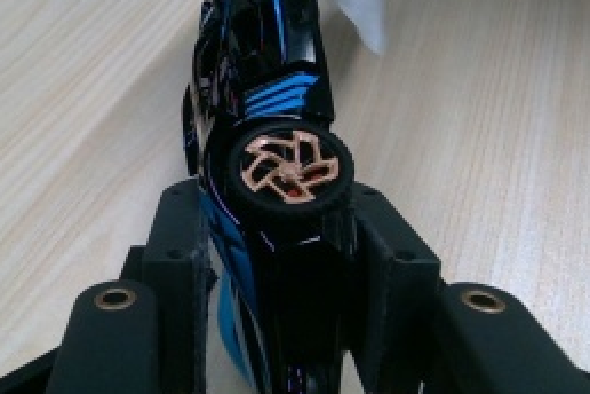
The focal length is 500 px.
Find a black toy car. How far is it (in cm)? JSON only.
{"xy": [268, 161], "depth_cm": 8.3}
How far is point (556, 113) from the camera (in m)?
0.173
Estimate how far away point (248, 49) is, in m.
0.094
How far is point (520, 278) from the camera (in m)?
0.138
